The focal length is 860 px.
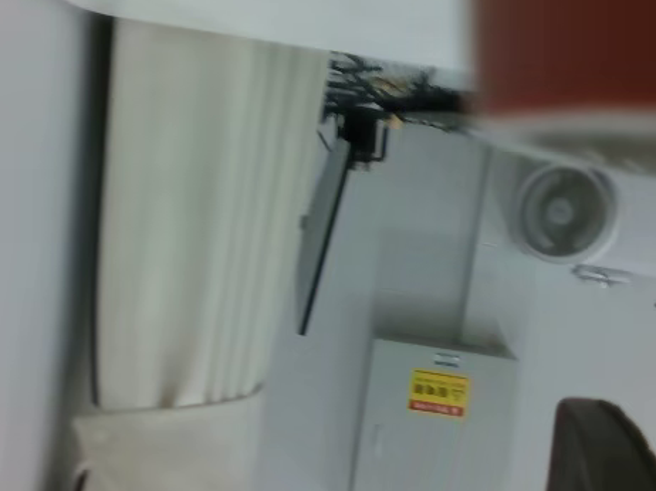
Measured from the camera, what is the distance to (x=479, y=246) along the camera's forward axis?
2.896m

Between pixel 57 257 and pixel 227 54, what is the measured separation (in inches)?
8.31

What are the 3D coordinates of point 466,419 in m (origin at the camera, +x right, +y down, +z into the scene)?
(0.460, 0.579, 2.910)

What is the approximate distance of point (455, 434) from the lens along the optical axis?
291.6cm

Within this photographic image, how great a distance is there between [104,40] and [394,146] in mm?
2223

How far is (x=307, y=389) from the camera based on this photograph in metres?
2.980

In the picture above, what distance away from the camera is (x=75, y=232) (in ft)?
2.360

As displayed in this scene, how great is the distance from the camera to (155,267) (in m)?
0.705

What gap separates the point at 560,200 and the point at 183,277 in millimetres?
1722

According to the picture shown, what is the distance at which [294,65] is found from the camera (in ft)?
2.377

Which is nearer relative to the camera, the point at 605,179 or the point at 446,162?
the point at 605,179

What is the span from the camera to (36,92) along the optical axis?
59.9cm

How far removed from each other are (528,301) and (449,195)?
0.439 metres

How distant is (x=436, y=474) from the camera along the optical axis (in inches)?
115.35

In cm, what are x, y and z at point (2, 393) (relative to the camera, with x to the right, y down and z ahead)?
(-23.3, 10.6, 61.9)

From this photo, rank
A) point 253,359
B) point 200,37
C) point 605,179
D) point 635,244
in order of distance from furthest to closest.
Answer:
point 635,244, point 605,179, point 253,359, point 200,37

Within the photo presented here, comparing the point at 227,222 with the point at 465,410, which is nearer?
the point at 227,222

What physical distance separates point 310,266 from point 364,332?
1.254 meters

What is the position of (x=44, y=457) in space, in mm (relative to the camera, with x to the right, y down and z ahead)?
(-238, 178, 729)

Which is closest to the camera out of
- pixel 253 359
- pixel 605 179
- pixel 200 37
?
pixel 200 37

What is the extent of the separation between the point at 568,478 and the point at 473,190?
110.68 inches

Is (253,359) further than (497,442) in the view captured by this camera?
No

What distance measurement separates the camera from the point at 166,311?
0.714 m
